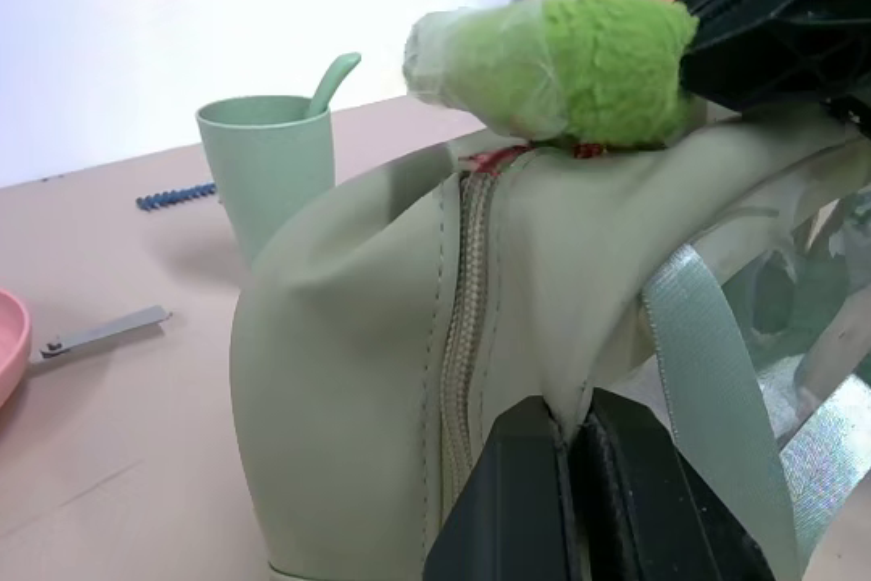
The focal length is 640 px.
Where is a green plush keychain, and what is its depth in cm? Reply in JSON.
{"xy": [571, 68], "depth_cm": 10.9}
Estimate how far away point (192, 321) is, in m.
0.362
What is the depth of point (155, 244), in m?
0.443
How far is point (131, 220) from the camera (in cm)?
47.6
